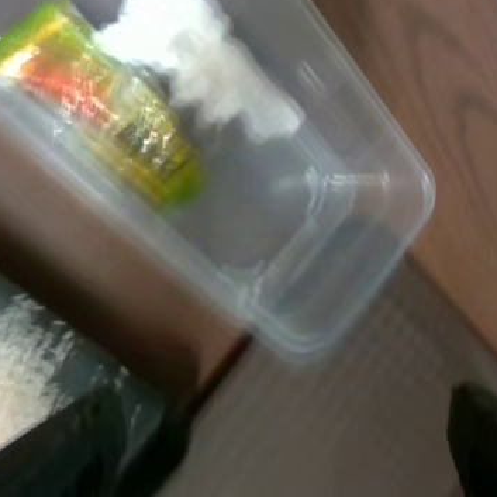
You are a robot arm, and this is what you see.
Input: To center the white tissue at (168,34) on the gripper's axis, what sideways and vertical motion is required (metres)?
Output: Shift 0.072m to the left and 0.065m up.
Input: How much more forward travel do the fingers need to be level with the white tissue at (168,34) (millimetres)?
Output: 248mm more.
